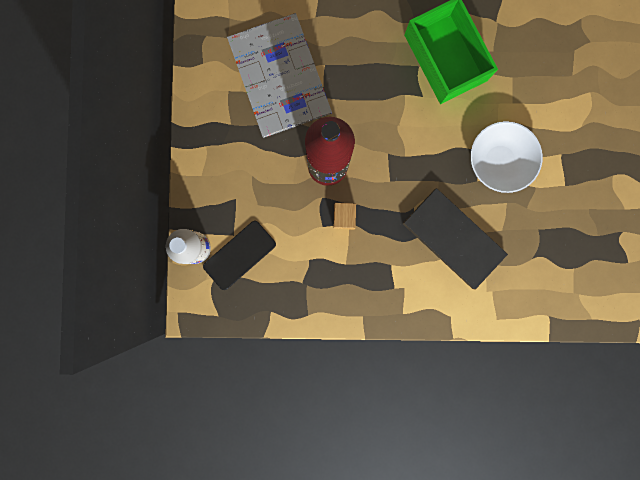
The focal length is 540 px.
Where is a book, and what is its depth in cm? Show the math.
Location: (279, 75)
Opposite edges: (261, 25), (297, 125)
Span in the image = sqrt((297 - 261)**2 + (125 - 25)**2) = 106 px
True span ~ 23.5 cm
Distance = focal length * true span / span in the image = 540 * 23.5 / 106 = 119.7 cm
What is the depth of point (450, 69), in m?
1.186
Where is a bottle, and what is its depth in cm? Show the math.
Location: (329, 150)
Opposite edges: (306, 151), (352, 151)
Span in the image = 352 - 306 = 46 px
True span ~ 8.0 cm
Distance = focal length * true span / span in the image = 540 * 8.0 / 46 = 93.9 cm
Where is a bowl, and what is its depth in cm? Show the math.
Location: (506, 157)
Opposite edges: (471, 157), (542, 157)
Span in the image = 542 - 471 = 71 px
True span ~ 14.7 cm
Distance = focal length * true span / span in the image = 540 * 14.7 / 71 = 111.8 cm
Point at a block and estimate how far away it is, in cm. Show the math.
Location: (344, 215)
Opposite edges: (345, 203), (345, 228)
Span in the image = 228 - 203 = 25 px
True span ~ 5.3 cm
Distance = focal length * true span / span in the image = 540 * 5.3 / 25 = 114.5 cm
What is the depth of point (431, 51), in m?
1.187
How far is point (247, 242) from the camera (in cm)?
116.2
